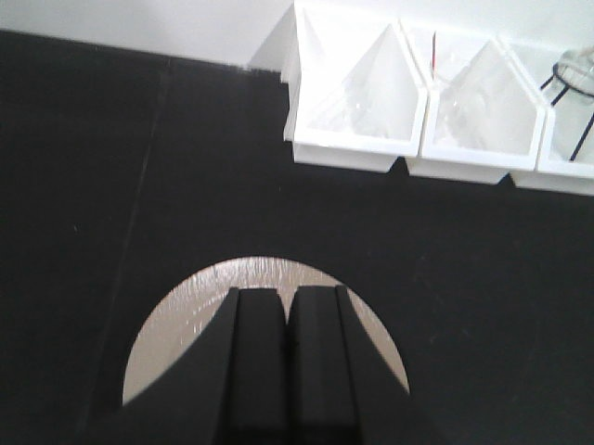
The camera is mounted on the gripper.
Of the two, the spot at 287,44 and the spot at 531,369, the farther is the spot at 287,44.
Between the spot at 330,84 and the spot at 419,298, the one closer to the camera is the spot at 419,298.
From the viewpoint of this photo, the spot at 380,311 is 47 cm away.
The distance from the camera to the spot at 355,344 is 9 cm.
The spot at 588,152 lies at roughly 66 cm from the camera.
